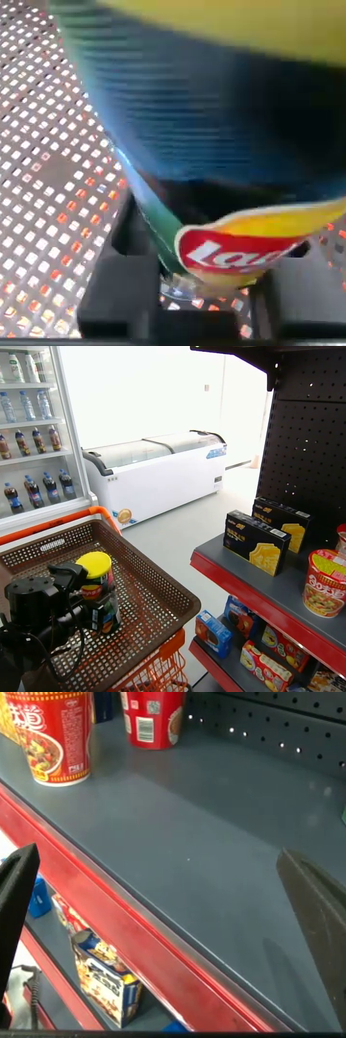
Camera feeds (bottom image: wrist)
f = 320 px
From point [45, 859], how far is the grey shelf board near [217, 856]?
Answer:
about 16.8 cm
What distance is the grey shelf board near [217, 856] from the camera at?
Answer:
about 28.3 cm
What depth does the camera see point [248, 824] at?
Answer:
about 31.8 cm
